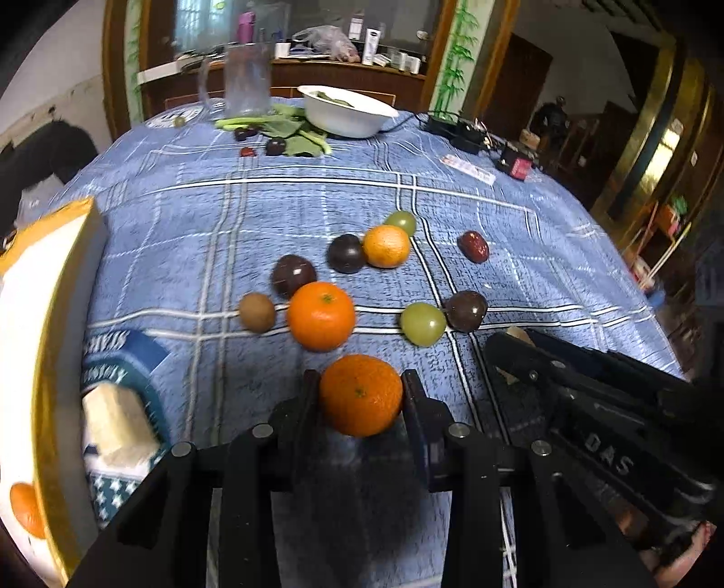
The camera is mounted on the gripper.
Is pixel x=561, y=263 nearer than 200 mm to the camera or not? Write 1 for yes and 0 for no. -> 0
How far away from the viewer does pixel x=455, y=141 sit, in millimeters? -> 419 mm
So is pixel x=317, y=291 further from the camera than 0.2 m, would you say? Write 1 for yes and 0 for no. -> 0
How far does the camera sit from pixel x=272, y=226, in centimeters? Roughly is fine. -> 20 cm
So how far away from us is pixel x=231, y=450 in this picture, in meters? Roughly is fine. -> 0.07 m
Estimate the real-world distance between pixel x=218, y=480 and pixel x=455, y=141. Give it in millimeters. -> 541 mm
